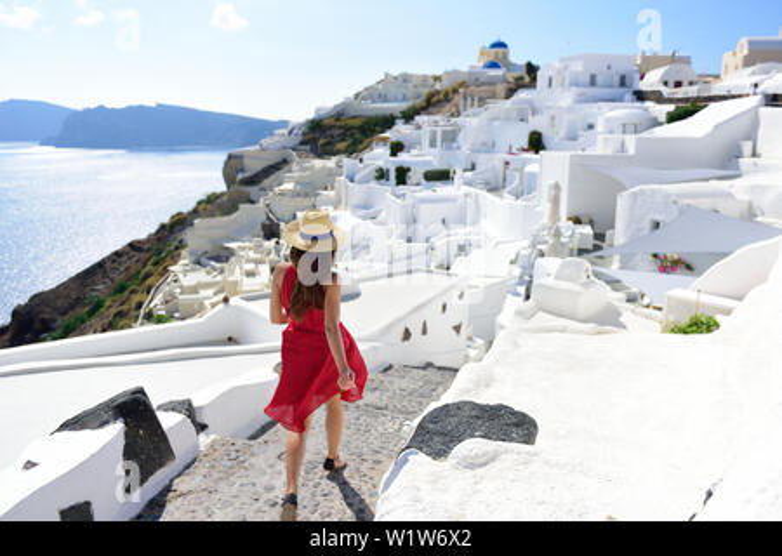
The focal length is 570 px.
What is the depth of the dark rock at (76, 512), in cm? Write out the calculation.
Edge pixels: (59, 512), (93, 510)
Physical size ≈ 16.0 cm
Apparent size = √((93 − 59)² + (512 − 510)²) = 34 px
Depth = focal length × physical size ÷ apparent size = 570 × 16.0 ÷ 34 = 268.2 cm
